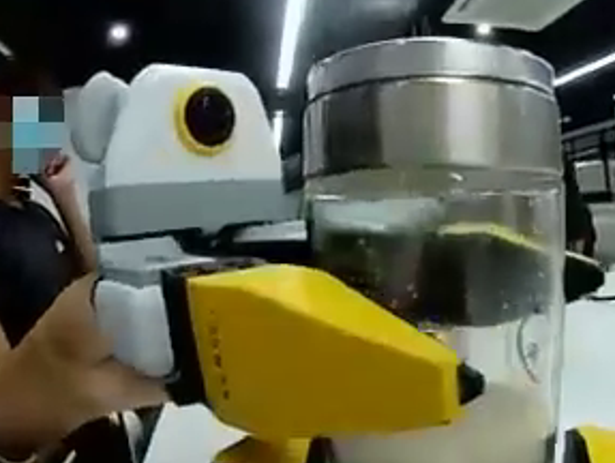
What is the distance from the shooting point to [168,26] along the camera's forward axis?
3816 millimetres

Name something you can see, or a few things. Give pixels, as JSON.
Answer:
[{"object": "seated person", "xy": [3, 294]}]

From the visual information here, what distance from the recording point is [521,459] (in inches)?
2.92

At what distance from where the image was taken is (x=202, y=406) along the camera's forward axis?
0.35 metres

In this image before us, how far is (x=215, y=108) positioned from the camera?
16.2 cm

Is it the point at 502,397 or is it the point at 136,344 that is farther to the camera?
the point at 136,344

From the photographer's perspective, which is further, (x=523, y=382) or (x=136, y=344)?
(x=136, y=344)

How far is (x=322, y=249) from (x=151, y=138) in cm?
9.3

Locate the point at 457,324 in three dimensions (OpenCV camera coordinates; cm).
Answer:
(2.5, 1.6, 7.2)

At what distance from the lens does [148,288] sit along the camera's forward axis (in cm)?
9.4

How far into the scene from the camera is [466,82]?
0.07 m

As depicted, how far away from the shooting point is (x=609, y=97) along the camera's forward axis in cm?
441.4

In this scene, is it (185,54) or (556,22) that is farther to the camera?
(185,54)

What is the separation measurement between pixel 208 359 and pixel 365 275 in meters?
0.03

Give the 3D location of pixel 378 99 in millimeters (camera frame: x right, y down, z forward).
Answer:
(12, -23, 76)

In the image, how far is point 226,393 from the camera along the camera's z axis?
2.78 inches

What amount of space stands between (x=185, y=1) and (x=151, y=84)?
152.80 inches

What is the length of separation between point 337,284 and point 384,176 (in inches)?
0.83
